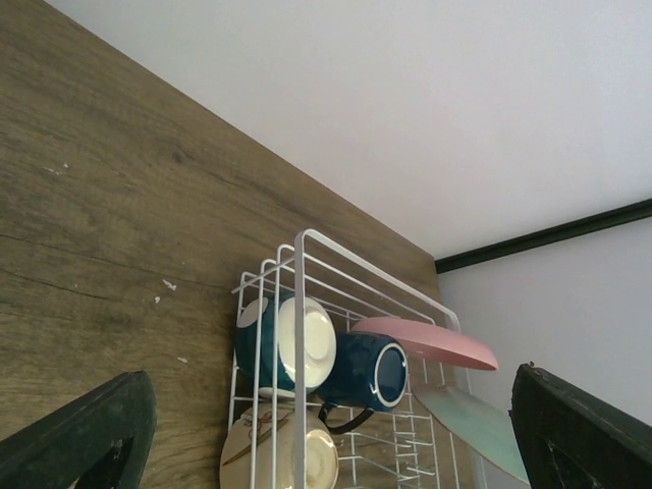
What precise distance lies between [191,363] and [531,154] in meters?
0.58

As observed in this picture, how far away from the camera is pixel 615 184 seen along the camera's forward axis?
742 millimetres

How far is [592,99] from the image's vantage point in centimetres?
52.5

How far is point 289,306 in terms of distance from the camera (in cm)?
40.5

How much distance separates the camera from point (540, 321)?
881 millimetres

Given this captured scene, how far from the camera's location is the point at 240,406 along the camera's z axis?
0.40m

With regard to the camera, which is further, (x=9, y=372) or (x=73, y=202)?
(x=73, y=202)

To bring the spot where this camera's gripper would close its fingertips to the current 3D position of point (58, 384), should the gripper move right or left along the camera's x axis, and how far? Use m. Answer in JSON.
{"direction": "left", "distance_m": 0.195}

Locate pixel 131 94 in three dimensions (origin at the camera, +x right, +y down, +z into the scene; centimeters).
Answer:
(-20.5, -15.9, 40.9)

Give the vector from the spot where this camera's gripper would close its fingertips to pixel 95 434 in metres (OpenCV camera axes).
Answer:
(-0.044, -0.001, -0.023)

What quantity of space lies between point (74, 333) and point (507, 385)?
86.1 cm

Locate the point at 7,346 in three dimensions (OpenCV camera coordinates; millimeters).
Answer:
(-217, 66, 265)

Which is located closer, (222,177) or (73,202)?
(73,202)

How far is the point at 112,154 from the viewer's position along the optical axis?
370 mm

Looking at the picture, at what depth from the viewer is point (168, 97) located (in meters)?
0.45

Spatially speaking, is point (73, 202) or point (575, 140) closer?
point (73, 202)

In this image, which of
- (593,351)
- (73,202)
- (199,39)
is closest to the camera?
(73,202)

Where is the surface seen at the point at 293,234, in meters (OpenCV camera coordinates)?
(-0.051, -0.019, 0.566)

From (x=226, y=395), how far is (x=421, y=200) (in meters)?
0.50

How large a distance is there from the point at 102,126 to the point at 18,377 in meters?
0.23

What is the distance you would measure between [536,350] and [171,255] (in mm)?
803

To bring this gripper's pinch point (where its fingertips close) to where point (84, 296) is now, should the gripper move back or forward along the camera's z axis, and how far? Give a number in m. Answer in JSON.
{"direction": "forward", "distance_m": 0.218}

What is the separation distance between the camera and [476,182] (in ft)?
2.31

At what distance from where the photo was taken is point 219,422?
37.9 cm

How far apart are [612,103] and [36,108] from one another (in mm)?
667

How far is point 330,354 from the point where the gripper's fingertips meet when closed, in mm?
338

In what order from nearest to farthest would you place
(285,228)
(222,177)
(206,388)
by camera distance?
1. (206,388)
2. (222,177)
3. (285,228)
